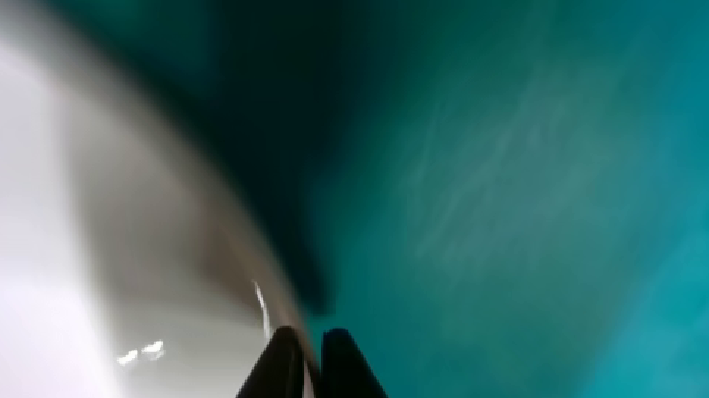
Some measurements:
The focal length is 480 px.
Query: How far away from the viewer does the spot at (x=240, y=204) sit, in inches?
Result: Around 3.6 inches.
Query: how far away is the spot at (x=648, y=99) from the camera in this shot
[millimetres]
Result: 77 millimetres.
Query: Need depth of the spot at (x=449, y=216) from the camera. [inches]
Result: About 3.6 inches.
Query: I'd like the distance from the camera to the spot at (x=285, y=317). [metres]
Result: It's about 0.107 metres away.
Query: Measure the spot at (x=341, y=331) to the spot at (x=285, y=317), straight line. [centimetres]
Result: Approximately 2.1 centimetres.
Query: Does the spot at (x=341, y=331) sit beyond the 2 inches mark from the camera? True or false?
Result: True
